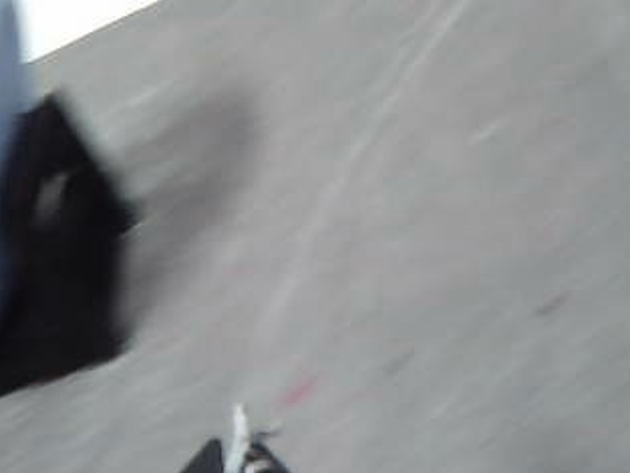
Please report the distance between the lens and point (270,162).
About 45.5 cm.

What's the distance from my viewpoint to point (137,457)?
About 31.8 cm.

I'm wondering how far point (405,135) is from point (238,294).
About 11.2 cm.

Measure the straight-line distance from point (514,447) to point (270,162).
About 23.1 cm.

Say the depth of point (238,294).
About 37.4 cm.

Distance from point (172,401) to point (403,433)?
About 9.8 cm.

